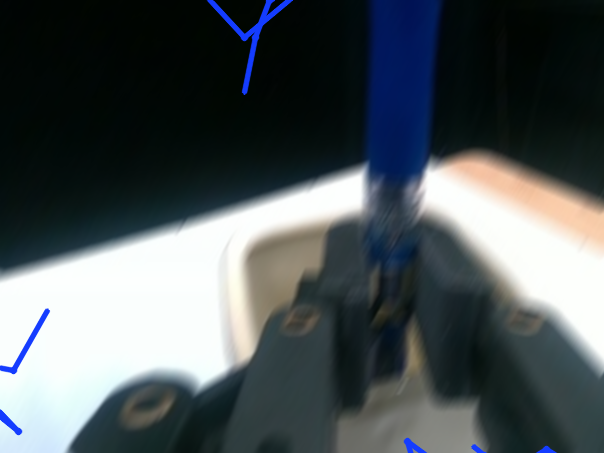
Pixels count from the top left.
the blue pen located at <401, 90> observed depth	6cm
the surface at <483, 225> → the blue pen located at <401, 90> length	31cm
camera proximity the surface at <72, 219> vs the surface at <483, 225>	the surface at <483, 225>
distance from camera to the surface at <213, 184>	108cm
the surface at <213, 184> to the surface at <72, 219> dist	32cm
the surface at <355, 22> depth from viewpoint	113cm
